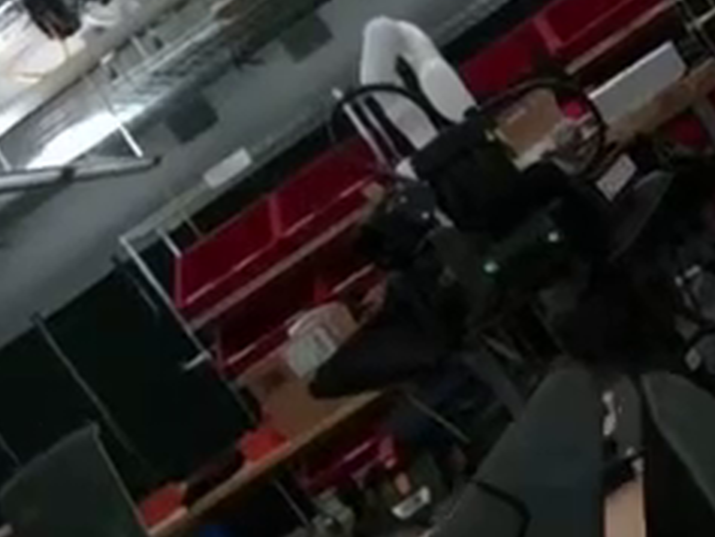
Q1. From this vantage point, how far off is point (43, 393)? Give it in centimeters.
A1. 491 cm

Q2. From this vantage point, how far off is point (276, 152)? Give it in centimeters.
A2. 459 cm

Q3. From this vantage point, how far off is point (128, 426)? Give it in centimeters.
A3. 473 cm

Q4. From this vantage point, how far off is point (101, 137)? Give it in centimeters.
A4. 501 cm

